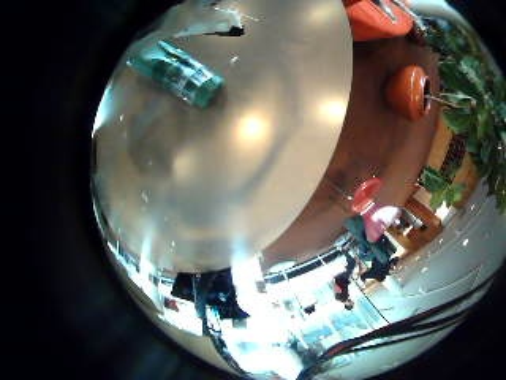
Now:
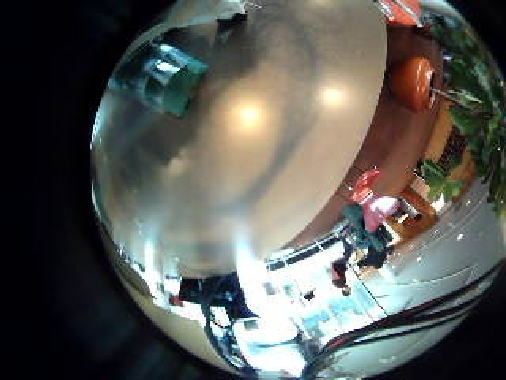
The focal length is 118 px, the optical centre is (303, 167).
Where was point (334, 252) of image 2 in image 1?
[336, 266]
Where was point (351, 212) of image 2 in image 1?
[354, 225]
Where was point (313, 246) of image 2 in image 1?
[315, 260]
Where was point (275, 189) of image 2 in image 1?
[264, 168]
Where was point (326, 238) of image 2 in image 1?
[328, 252]
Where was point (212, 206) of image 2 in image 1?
[214, 178]
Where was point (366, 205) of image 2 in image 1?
[366, 215]
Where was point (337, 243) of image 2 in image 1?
[340, 257]
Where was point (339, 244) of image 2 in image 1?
[341, 258]
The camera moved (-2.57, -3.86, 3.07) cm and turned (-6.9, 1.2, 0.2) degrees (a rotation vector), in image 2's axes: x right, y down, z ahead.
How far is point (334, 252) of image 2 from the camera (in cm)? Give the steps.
In image 1: (336, 266)
Lens distortion: too large to triangulate
Estimated depth: about 278.4 cm
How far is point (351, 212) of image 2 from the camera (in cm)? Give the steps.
In image 1: (354, 225)
Lens distortion: too large to triangulate
Estimated depth: about 216.3 cm
